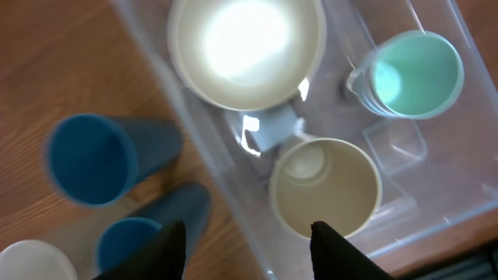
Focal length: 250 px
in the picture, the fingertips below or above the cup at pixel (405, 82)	below
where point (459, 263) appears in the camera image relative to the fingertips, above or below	below
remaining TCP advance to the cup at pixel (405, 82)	0.225 m
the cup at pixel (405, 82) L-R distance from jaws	right by 0.184 m
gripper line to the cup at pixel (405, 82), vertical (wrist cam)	up by 0.004 m
